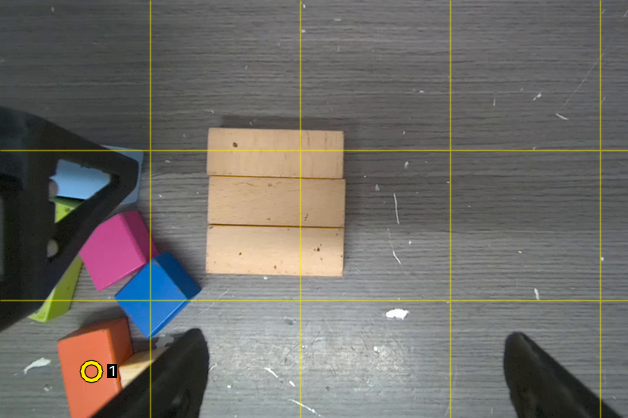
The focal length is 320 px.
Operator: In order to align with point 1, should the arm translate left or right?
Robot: left
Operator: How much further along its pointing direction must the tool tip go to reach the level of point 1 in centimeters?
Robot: 4.5 cm
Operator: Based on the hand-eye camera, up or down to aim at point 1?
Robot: down
